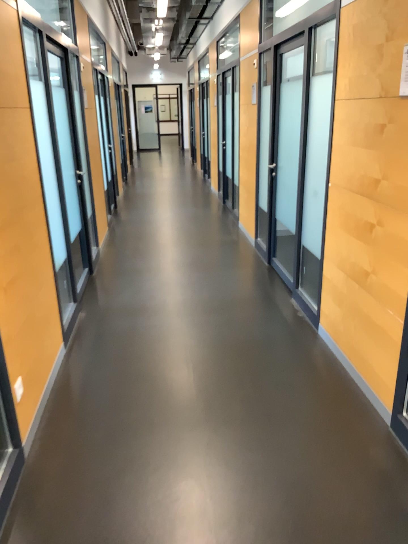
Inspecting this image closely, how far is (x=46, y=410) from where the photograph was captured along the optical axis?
250cm

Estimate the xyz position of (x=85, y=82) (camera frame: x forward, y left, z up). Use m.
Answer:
(4.61, 1.20, 1.86)

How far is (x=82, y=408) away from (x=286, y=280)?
88.7 inches

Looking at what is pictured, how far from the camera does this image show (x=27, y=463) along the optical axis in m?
2.14

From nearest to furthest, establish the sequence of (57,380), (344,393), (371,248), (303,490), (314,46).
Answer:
(303,490), (371,248), (344,393), (57,380), (314,46)

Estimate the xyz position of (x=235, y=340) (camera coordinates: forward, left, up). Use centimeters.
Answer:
(322, -23, -52)

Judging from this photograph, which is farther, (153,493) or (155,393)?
(155,393)

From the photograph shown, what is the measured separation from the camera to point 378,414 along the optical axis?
2373 millimetres

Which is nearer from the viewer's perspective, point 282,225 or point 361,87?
point 361,87

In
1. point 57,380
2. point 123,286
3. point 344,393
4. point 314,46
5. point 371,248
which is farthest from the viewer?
point 123,286

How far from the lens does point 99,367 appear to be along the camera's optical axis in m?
2.91

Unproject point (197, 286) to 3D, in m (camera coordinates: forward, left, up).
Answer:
(4.19, 0.05, -0.19)

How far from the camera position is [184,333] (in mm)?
3336

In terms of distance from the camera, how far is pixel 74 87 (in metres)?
4.16

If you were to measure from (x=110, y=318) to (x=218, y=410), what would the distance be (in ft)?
4.74

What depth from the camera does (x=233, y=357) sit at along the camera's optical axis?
300 cm

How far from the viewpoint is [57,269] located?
2.99 m

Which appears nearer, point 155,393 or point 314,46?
point 155,393

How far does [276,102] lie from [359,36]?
78.6 inches

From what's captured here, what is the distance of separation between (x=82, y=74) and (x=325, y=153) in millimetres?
2725

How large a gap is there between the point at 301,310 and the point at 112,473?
2.01m

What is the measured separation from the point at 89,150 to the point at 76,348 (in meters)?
2.24

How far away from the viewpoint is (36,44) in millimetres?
3033
